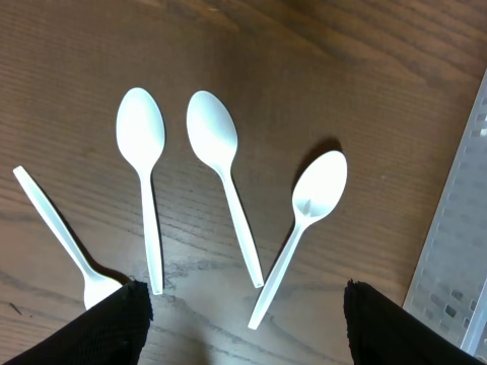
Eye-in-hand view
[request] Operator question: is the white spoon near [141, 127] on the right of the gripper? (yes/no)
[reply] no
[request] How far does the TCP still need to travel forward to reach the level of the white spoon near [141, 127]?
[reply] 17.9 centimeters
